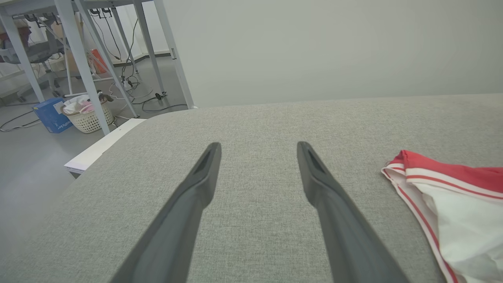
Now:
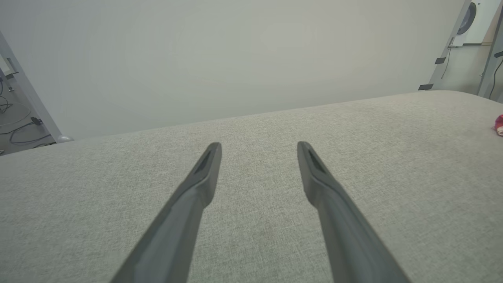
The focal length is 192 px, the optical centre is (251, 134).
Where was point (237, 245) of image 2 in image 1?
[353, 166]
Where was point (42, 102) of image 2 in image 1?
[186, 80]
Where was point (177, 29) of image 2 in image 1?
[290, 27]
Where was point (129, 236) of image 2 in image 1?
[285, 154]
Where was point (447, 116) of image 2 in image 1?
out of view
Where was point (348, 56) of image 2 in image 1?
[452, 50]
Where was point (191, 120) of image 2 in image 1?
[287, 102]
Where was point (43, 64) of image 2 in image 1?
[192, 53]
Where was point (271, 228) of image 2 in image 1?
[375, 162]
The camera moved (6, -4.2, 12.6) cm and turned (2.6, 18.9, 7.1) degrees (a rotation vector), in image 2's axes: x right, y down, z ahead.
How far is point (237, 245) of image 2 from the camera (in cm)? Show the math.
Same point in image 1: (353, 166)
Lens distortion: small
Without the rotation = (353, 166) rotated by (-2.6, -18.9, -7.1) degrees = (285, 163)
Parallax in y = 163 − 245 = -82 px
Pixels from centre = 163 − 134 = 29 px
Depth = (focal length × move down − pixels from centre × move ahead) ÷ parallax = (192 × (-4.2) − 29 × 12.6) ÷ (-82) = (-806.4 − 365.4) ÷ (-82) = -1171.8 ÷ (-82) = 14.3 cm
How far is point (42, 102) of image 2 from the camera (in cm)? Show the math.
Same point in image 1: (186, 80)
Lens distortion: too large to triangulate
Estimated depth ≈ 45.5 cm
